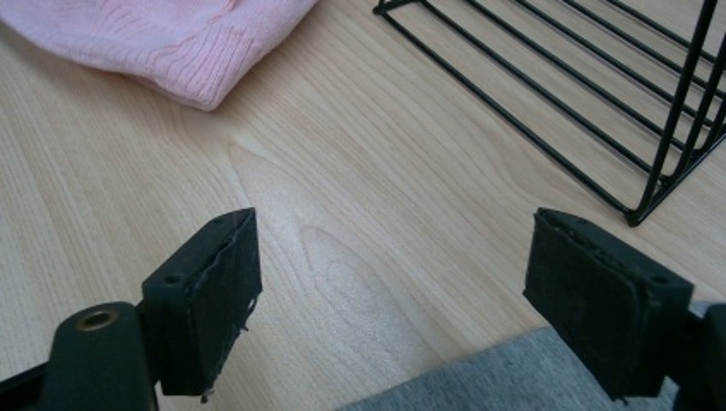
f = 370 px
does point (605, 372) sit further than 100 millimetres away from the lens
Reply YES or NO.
NO
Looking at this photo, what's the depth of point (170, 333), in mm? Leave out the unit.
62
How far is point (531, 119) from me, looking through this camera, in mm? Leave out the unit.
202
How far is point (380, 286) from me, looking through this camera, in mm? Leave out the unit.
148
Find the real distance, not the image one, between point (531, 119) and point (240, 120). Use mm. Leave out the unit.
154
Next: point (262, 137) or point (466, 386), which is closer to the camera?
point (466, 386)
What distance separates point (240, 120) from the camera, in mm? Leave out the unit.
184
